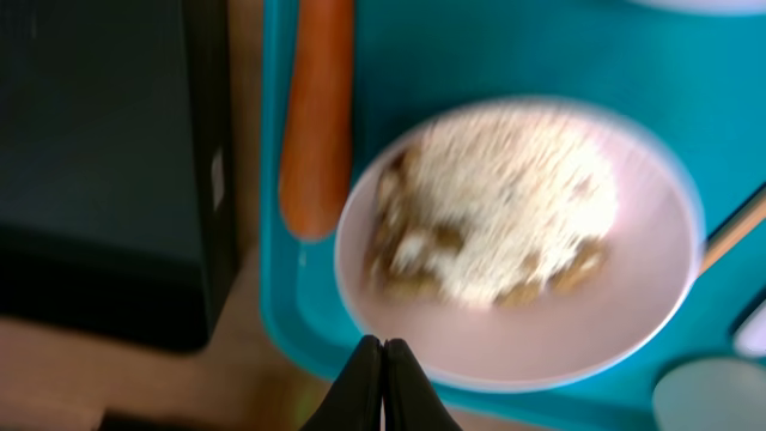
If you scanned the image starting at its left edge, which would you reach last, the rice at pixel <511, 178> or the carrot at pixel <315, 167>? Return JSON.
Answer: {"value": "the rice"}
Reading the scene right to left like a line of text, which comes first, the carrot at pixel <315, 167> or the rice at pixel <511, 178>? Return JSON.
Answer: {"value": "the rice"}
